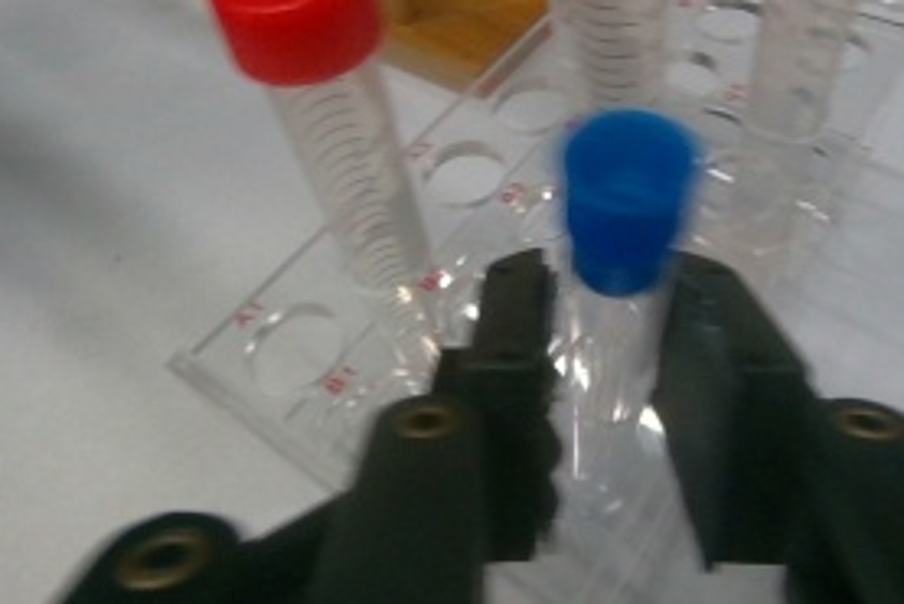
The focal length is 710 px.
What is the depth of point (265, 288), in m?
0.13
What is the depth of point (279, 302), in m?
0.13
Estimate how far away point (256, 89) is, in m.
0.28
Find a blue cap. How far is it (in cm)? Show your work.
Position in the image: (628, 151)
Endpoints: (569, 204), (683, 204)
Size in the image = 683 - 569 = 114 px
Physical size ≈ 1.0 cm
Distance from the camera = focal length · physical size / size in the image = 710 · 1.0 / 114 = 6.2 cm
